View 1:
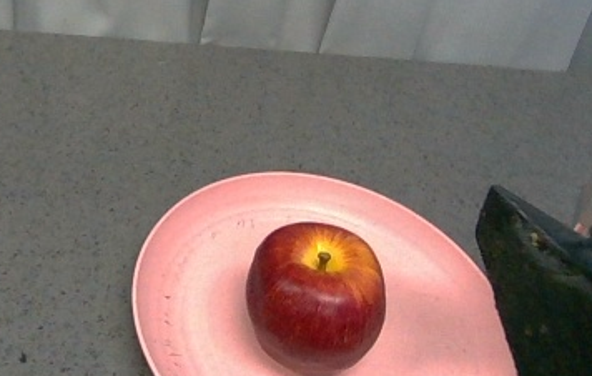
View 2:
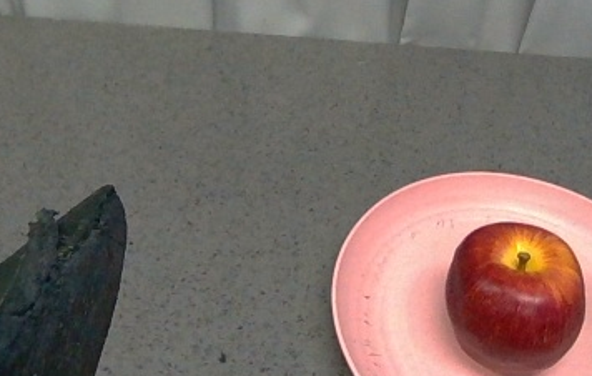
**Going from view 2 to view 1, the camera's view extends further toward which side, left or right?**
Right.

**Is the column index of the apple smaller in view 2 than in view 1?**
No.

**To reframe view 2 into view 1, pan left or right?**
Right.

